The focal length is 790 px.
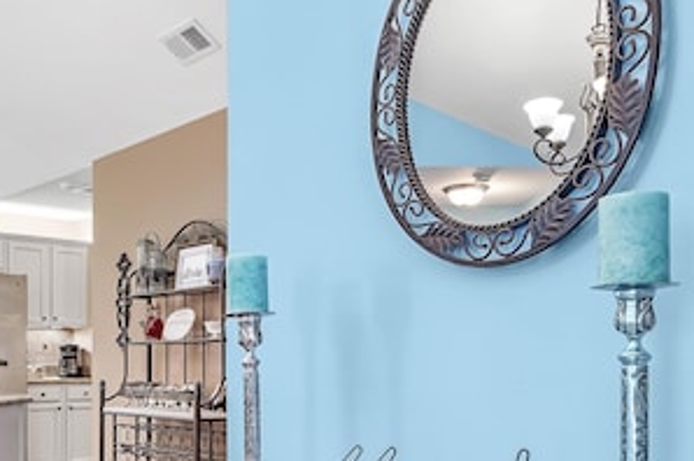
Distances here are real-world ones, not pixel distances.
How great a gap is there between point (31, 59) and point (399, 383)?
13.1 ft

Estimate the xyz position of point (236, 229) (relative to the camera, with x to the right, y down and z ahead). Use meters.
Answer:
(-0.27, 0.00, 1.95)

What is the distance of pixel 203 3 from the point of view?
3971mm

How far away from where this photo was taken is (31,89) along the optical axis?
5060mm

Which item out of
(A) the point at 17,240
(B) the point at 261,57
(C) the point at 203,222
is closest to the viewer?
(B) the point at 261,57

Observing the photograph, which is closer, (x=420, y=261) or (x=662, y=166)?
(x=662, y=166)

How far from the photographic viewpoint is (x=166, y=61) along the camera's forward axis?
447cm

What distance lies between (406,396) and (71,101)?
13.6 ft

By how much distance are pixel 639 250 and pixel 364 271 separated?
71 centimetres

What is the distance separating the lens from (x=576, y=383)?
138 centimetres

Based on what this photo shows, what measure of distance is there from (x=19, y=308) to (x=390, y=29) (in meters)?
5.22

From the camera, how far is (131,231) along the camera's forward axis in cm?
537

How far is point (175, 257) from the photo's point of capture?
4985 mm

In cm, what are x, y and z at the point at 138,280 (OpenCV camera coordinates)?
(-136, 32, 505)

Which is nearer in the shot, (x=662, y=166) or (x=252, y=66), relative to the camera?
(x=662, y=166)

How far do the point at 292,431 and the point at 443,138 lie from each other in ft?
2.36

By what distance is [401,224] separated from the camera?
1.62 meters

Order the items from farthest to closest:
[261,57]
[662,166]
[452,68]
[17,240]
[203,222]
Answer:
[17,240]
[203,222]
[261,57]
[452,68]
[662,166]

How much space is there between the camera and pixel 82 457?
6738 millimetres

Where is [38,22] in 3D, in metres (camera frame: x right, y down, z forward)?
(-1.75, -1.19, 4.42)

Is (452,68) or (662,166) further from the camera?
(452,68)

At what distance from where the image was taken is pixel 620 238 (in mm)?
1069

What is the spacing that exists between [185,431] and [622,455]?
406 centimetres
